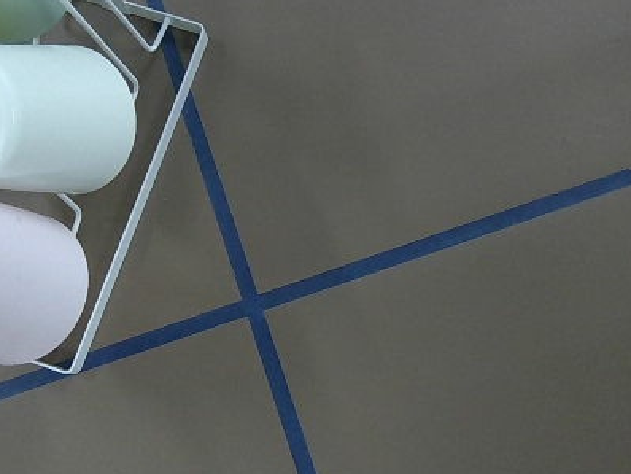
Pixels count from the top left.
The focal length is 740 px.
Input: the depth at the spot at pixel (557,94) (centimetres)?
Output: 45.5 centimetres
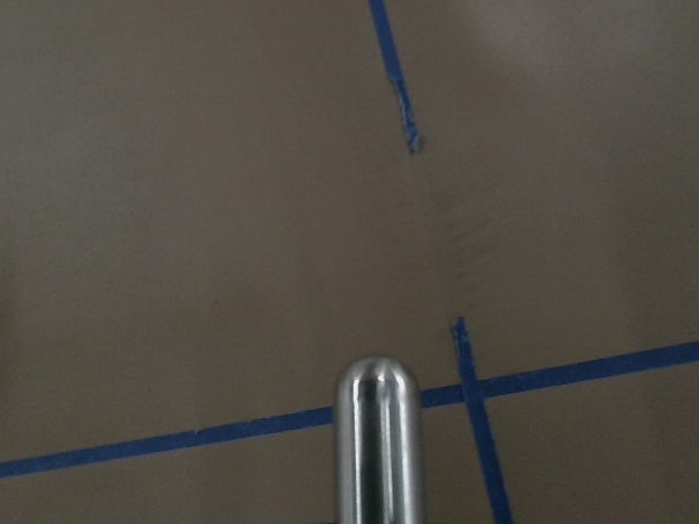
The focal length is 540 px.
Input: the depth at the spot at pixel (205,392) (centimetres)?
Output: 33.5 centimetres
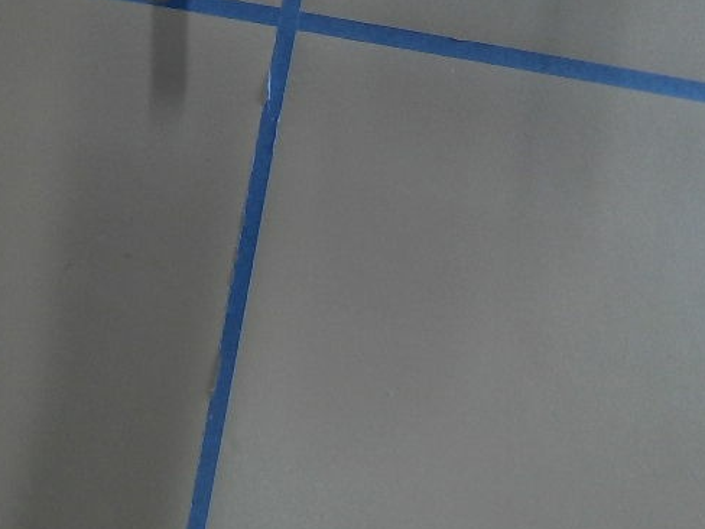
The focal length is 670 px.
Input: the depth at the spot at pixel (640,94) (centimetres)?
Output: 36.6 centimetres
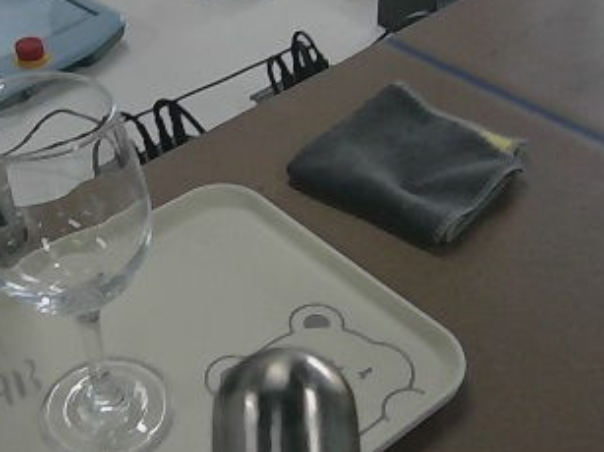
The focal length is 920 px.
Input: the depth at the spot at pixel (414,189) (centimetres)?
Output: 61.1 centimetres
